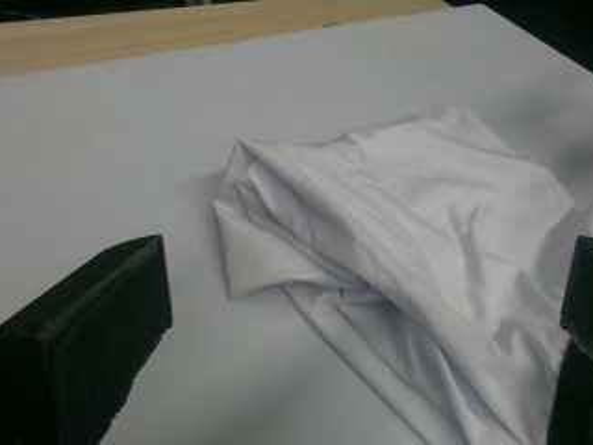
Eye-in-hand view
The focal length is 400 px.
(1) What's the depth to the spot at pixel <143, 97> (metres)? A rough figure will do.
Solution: 0.26
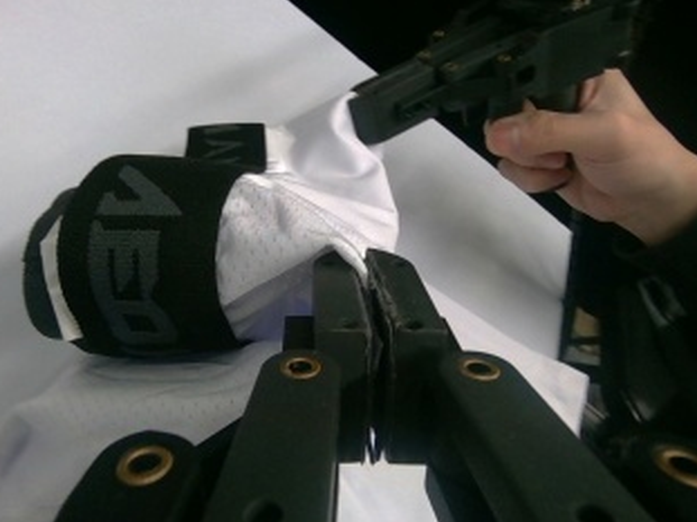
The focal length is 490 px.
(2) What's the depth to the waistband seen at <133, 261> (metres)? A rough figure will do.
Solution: 0.13
